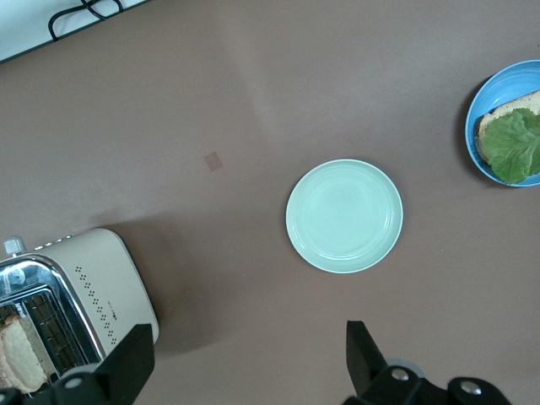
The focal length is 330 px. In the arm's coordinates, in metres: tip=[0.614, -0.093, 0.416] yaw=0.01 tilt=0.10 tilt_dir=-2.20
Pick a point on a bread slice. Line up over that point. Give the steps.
Bread slice: at (21, 370)
Where the gripper would land: (281, 200)
Error right in the picture: about -0.331 m
Error up in the picture: about -0.186 m
Picture right, in the arm's axes = (cos(yaw), sin(yaw)) = (cos(0.01), sin(0.01)) = (1.000, 0.010)
Picture up, in the arm's axes = (-sin(yaw), cos(yaw)) = (-0.010, 1.000)
Move = error right * picture right + error up * picture up = -0.331 * (1.000, 0.010) + (-0.186) * (-0.010, 1.000) = (-0.329, -0.189) m
Goal = tip + move = (0.614, -0.093) + (-0.329, -0.189) = (0.285, -0.282) m
Length of the move = sqrt((-0.329)^2 + (-0.189)^2) = 0.379 m
Lined up to begin with (within 0.02 m)? 0.379 >= 0.02, so no
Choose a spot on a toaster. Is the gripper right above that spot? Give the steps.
Toaster: at (76, 293)
Where the gripper would land: (281, 200)
Error right in the picture: about -0.276 m
Error up in the picture: about -0.099 m
Picture right, in the arm's axes = (cos(yaw), sin(yaw)) = (cos(0.01), sin(0.01)) = (1.000, 0.010)
Picture up, in the arm's axes = (-sin(yaw), cos(yaw)) = (-0.010, 1.000)
Move = error right * picture right + error up * picture up = -0.276 * (1.000, 0.010) + (-0.099) * (-0.010, 1.000) = (-0.275, -0.102) m
Goal = tip + move = (0.614, -0.093) + (-0.275, -0.102) = (0.339, -0.195) m
Length of the move = sqrt((-0.275)^2 + (-0.102)^2) = 0.293 m
Lined up (within 0.02 m)? 0.293 >= 0.02, so no
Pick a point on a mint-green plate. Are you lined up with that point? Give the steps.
Mint-green plate: at (343, 217)
Where the gripper would land: (281, 200)
Error right in the picture: about 0.110 m
Error up in the picture: about -0.029 m
Picture right, in the arm's axes = (cos(yaw), sin(yaw)) = (cos(0.01), sin(0.01)) = (1.000, 0.010)
Picture up, in the arm's axes = (-sin(yaw), cos(yaw)) = (-0.010, 1.000)
Move = error right * picture right + error up * picture up = 0.110 * (1.000, 0.010) + (-0.029) * (-0.010, 1.000) = (0.110, -0.028) m
Goal = tip + move = (0.614, -0.093) + (0.110, -0.028) = (0.724, -0.121) m
Length of the move = sqrt(0.110^2 + (-0.028)^2) = 0.114 m
Lined up (within 0.02 m)? 0.114 >= 0.02, so no
